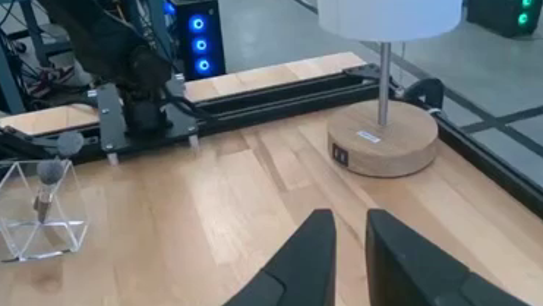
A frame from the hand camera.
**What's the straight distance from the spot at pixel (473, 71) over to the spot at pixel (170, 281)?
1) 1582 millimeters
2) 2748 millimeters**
2

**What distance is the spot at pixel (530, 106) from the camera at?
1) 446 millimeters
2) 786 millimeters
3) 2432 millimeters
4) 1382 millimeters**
3

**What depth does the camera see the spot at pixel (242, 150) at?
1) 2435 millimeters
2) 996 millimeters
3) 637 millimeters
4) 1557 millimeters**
3

